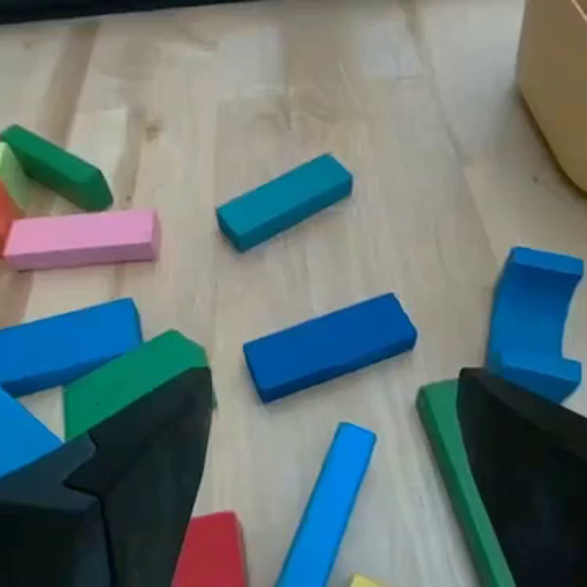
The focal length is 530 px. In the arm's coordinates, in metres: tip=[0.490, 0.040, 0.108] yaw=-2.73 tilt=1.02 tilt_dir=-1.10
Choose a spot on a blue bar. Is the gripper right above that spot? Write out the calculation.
Blue bar: pixel (331, 504)
Going straight down, the gripper lands at: (346, 506)
Gap right in the picture ≈ -0.005 m
Gap up in the picture ≈ 0.000 m
Picture right, in the arm's axes = (cos(yaw), sin(yaw)) = (cos(-2.73), sin(-2.73)) = (-0.916, -0.400)
Picture up, in the arm's axes = (-sin(yaw), cos(yaw)) = (0.400, -0.916)
Move = gap right × picture right + gap up × picture up = -0.005 × (-0.916, -0.400) + 0.000 × (0.400, -0.916) = (0.005, 0.002) m
Target = tip + move = (0.490, 0.040) + (0.005, 0.002) = (0.495, 0.042) m
Distance to move = √(0.005² + 0.002²) = 0.005 m
Lined up (within 0.02 m)? 0.005 < 0.02, so yes
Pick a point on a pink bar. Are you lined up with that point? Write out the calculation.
Pink bar: pixel (103, 237)
Going straight down, the gripper lands at: (346, 506)
Gap right in the picture ≈ -0.112 m
Gap up in the picture ≈ 0.132 m
Picture right, in the arm's axes = (cos(yaw), sin(yaw)) = (cos(-2.73), sin(-2.73)) = (-0.916, -0.400)
Picture up, in the arm's axes = (-sin(yaw), cos(yaw)) = (0.400, -0.916)
Move = gap right × picture right + gap up × picture up = -0.112 × (-0.916, -0.400) + 0.132 × (0.400, -0.916) = (0.155, -0.076) m
Target = tip + move = (0.490, 0.040) + (0.155, -0.076) = (0.645, -0.036) m
Distance to move = √(0.155² + (-0.076)²) = 0.173 m
Lined up (within 0.02 m)? 0.173 ≥ 0.02, so no
